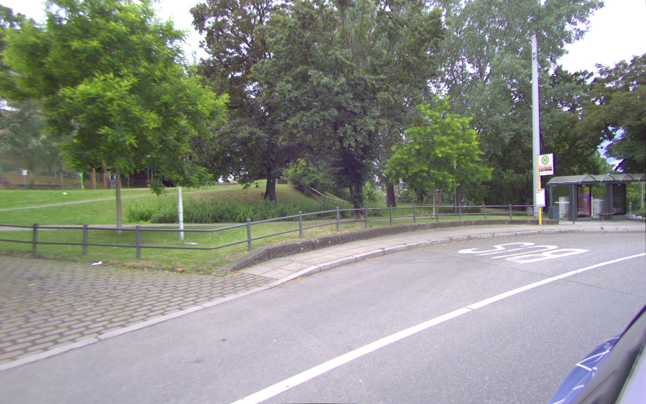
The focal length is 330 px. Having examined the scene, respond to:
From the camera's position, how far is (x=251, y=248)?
24.4 ft

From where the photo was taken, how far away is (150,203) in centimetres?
1842

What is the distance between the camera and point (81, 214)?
17910mm

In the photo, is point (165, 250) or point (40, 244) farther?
point (40, 244)

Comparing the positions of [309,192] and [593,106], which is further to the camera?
[309,192]

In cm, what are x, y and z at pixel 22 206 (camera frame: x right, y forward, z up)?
(-1650, 1857, -45)

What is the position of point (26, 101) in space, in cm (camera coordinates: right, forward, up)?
(-893, 1021, 283)

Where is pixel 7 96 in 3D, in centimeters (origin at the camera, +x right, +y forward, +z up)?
(-936, 1005, 295)

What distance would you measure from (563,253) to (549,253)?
1.29 ft

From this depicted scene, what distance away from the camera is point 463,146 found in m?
19.0

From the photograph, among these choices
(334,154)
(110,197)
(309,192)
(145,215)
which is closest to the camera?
(334,154)

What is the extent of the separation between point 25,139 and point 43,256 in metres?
26.5

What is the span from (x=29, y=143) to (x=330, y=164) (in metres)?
26.1

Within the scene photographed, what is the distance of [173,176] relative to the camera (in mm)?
10910

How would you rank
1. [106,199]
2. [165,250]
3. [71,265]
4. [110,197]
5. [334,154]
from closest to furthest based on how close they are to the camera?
[71,265] < [165,250] < [334,154] < [106,199] < [110,197]

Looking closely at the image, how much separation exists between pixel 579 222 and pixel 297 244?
17.3 meters

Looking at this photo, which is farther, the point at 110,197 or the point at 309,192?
the point at 309,192

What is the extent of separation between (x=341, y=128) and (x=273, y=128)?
11.0m

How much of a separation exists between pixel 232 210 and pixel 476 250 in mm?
13367

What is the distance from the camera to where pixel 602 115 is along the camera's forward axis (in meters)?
22.2

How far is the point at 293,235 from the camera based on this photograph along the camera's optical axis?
9.32m

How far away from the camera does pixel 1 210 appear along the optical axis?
16461 mm

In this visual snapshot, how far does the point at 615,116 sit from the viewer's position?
71.8 feet
